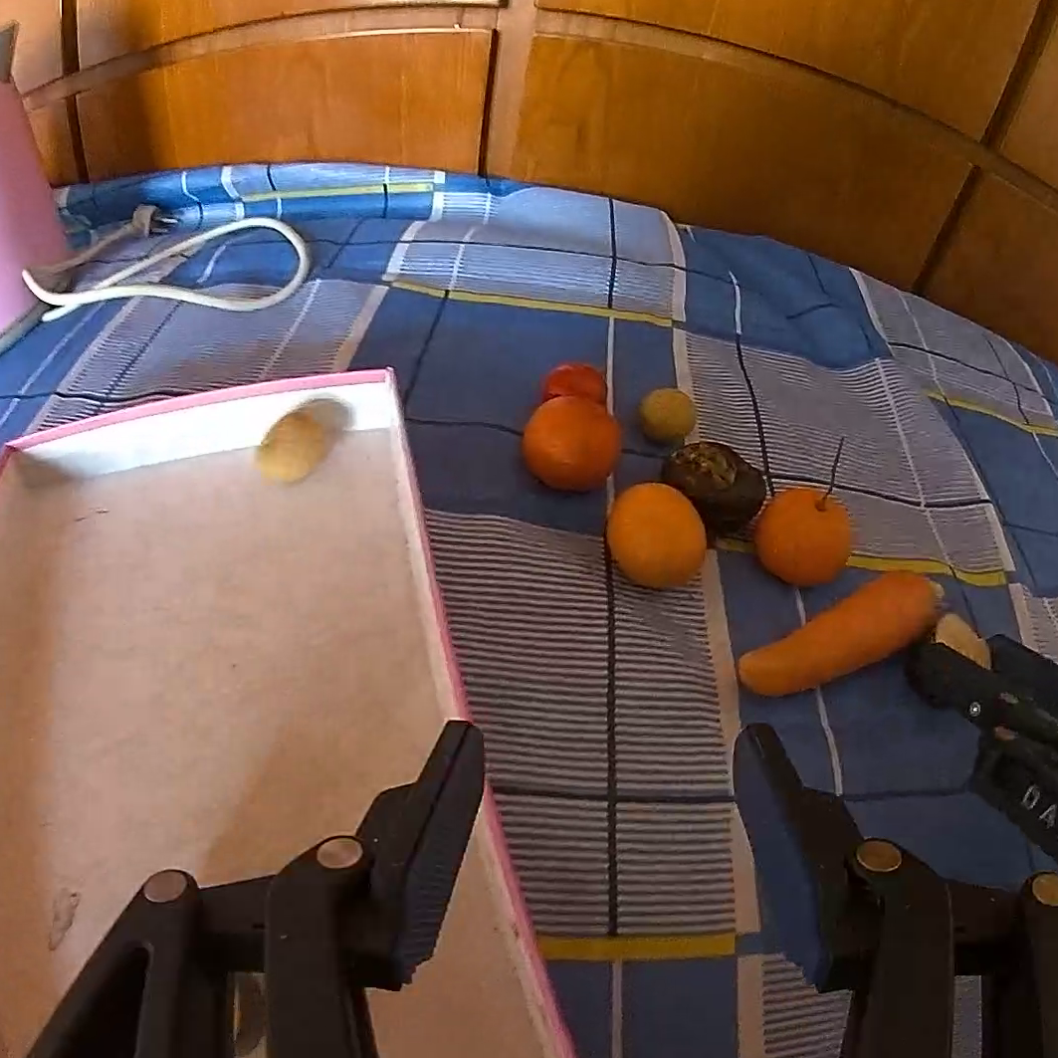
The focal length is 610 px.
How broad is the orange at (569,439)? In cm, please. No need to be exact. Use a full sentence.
The estimated width of the orange at (569,439) is 4 centimeters.
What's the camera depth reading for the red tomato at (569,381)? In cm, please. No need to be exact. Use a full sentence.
The camera is separated from the red tomato at (569,381) by 26 centimeters.
